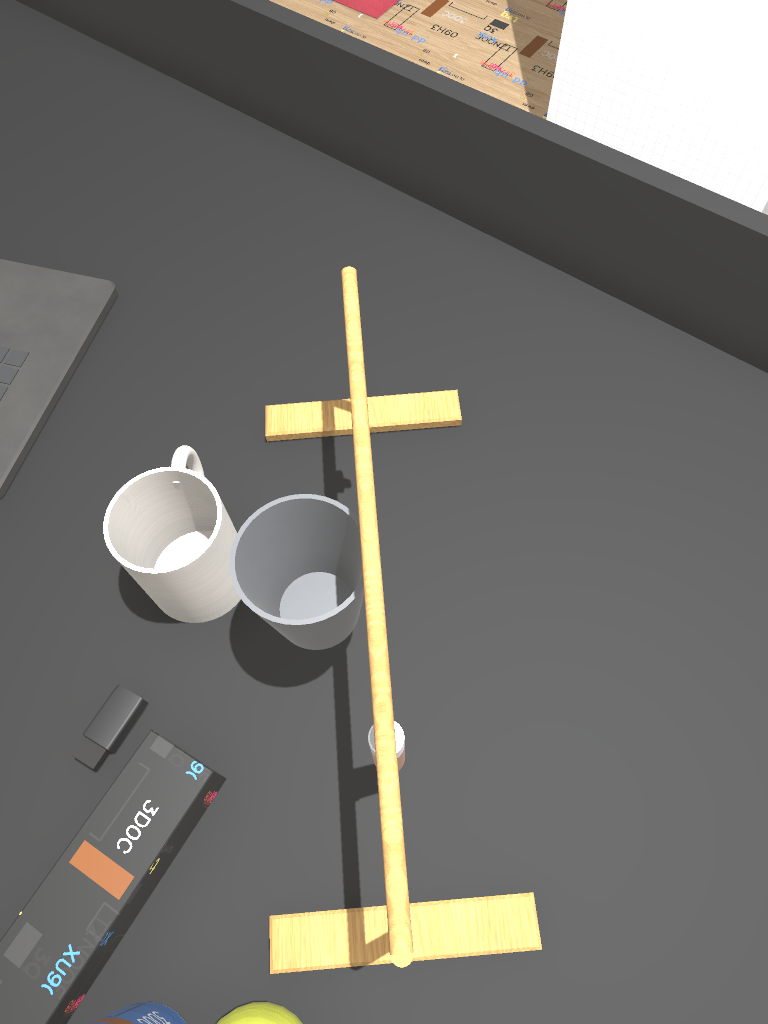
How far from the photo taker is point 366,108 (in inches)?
27.02

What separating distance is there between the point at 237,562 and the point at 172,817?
0.164 m

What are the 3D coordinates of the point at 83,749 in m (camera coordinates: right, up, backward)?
(-0.200, -0.158, -0.494)

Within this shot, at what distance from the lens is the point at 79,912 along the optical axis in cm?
42.8

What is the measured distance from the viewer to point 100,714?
19.73 inches

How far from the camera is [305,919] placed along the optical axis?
17.52 inches

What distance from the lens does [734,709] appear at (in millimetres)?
504

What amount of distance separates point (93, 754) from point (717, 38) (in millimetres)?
1460

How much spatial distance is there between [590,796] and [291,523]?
262mm

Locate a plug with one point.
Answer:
[110,726]

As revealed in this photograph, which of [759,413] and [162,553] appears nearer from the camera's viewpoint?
[162,553]

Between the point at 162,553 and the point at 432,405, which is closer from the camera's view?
the point at 162,553

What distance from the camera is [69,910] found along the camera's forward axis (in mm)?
429

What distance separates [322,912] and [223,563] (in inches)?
8.79

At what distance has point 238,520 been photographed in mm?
580

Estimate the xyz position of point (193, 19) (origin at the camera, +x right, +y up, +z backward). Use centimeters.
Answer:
(-19.0, 49.1, -74.1)

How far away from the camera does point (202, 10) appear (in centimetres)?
72.4

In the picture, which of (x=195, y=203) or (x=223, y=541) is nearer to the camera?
(x=223, y=541)
